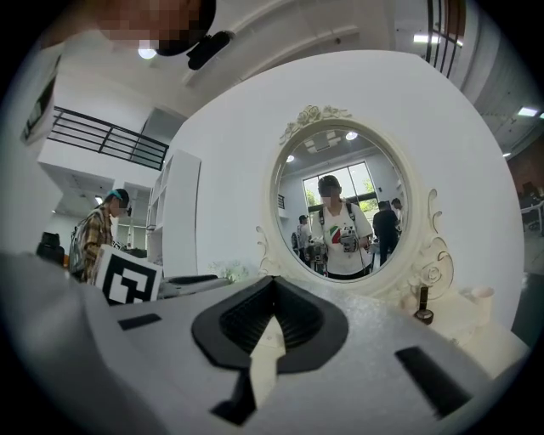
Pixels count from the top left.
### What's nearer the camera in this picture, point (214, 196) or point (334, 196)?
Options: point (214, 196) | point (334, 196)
point (334, 196)

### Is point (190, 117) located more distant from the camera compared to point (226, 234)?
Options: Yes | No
Yes

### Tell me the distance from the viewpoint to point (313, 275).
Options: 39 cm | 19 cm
39 cm

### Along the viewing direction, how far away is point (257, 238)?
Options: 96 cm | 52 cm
52 cm

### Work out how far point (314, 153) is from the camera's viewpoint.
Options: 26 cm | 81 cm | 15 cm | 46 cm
46 cm

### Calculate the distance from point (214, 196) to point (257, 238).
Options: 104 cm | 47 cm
47 cm

